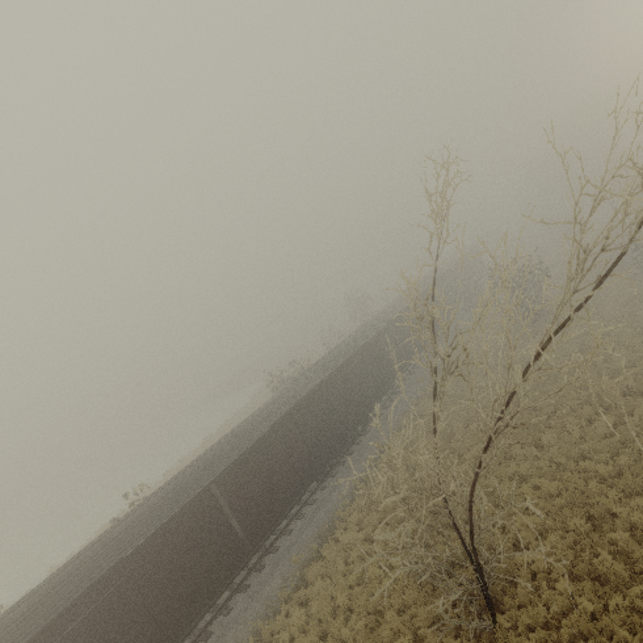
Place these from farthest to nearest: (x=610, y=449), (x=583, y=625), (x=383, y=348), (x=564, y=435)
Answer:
1. (x=383, y=348)
2. (x=564, y=435)
3. (x=610, y=449)
4. (x=583, y=625)

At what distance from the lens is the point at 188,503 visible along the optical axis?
48.8 feet

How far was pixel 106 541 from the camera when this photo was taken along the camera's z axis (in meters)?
14.1

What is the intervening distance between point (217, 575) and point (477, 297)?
34.1 m

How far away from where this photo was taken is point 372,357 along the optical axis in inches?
1058

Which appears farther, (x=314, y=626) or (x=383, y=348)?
(x=383, y=348)

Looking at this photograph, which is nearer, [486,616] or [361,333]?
[486,616]

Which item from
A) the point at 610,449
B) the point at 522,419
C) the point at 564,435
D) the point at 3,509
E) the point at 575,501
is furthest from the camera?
the point at 3,509

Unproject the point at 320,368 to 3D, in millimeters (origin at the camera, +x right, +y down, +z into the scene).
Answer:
(-22, 2864, 24476)

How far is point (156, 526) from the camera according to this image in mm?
13951

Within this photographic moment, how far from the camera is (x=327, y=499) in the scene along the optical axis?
20207 millimetres

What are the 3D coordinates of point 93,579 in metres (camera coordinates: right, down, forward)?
(-6.85, 7.81, 12.30)

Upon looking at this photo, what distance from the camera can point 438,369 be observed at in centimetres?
3108

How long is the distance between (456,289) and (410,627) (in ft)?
112

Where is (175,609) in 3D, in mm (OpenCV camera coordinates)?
(-4932, 9759, 13559)

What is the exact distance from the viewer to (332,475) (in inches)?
863

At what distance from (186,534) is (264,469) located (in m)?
4.22

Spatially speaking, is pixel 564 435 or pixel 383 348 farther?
pixel 383 348

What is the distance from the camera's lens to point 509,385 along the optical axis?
23986 mm
